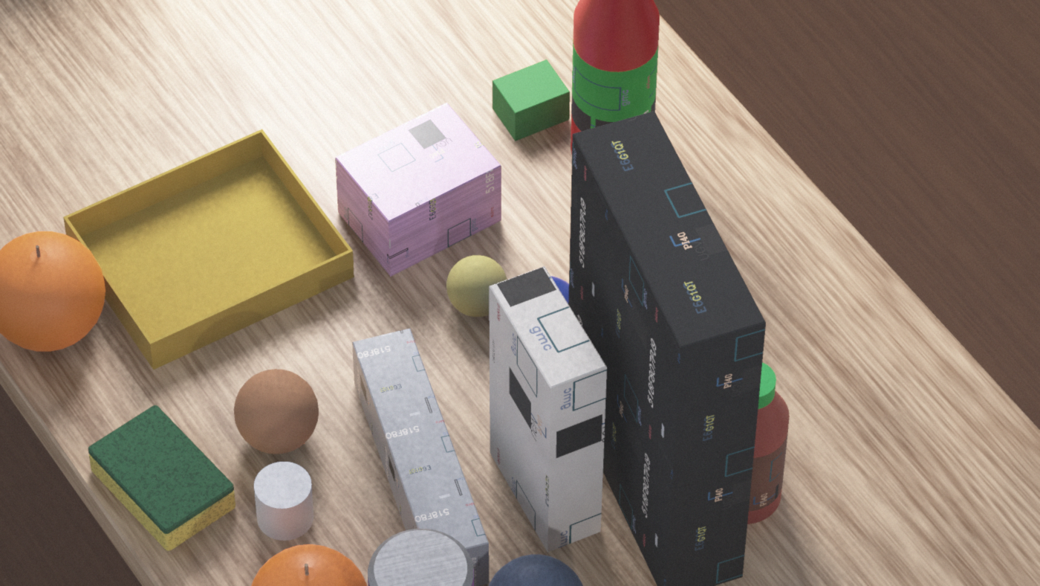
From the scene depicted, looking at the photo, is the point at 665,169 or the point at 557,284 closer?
the point at 665,169

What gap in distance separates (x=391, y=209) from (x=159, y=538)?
287mm

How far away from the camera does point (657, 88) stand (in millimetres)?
2677

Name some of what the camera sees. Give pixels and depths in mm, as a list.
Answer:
- tray (211, 248): 2577 mm

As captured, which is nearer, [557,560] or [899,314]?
[557,560]

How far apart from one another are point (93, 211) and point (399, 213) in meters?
0.222

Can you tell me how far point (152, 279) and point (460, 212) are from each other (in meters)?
0.221

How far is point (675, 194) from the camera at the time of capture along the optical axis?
7.402 feet

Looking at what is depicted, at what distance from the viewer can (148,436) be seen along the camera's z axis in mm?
2445

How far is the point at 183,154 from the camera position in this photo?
2.635 metres

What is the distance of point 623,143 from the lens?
228.2 cm

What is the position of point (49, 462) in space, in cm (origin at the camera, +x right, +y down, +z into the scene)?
(-46.6, 16.8, 361.7)

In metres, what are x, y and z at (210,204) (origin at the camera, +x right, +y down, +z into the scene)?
(-0.221, -0.063, 2.602)

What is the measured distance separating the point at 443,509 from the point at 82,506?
49.68 inches

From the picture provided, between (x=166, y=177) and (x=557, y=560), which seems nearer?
(x=557, y=560)

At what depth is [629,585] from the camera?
2404 millimetres

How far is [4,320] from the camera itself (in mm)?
2480

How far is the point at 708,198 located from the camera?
261.1 cm
